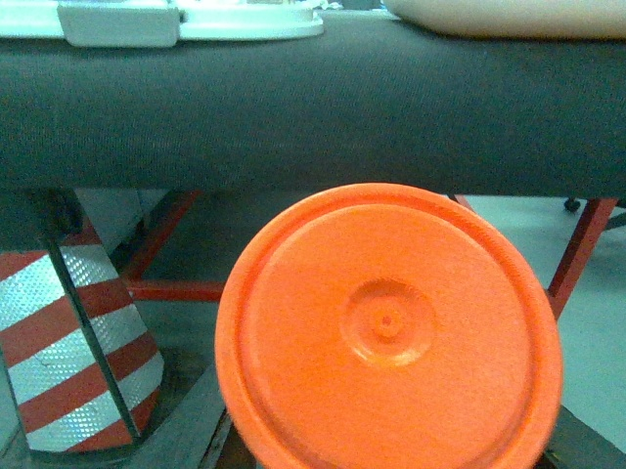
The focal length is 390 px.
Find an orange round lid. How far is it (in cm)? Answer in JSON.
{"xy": [387, 339], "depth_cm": 6.3}
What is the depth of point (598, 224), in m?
0.894
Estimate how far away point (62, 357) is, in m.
0.634
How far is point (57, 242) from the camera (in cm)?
57.2
